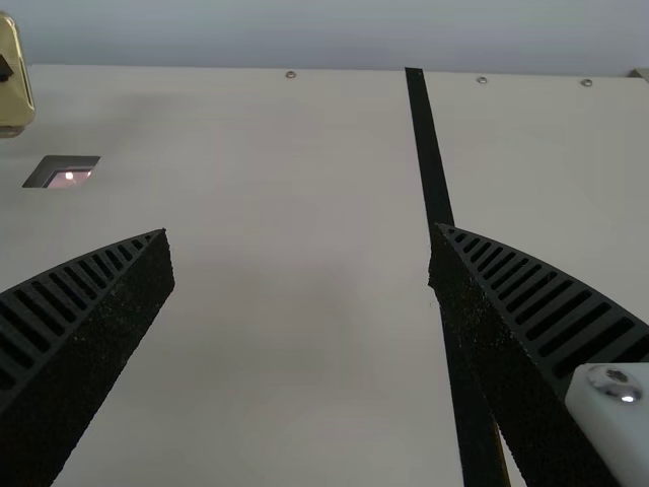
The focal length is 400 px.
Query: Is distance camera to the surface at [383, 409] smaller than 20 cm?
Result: nope
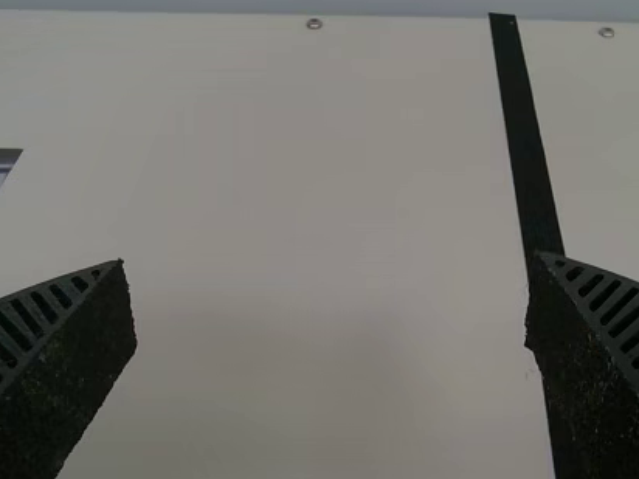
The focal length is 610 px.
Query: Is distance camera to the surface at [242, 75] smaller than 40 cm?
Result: nope
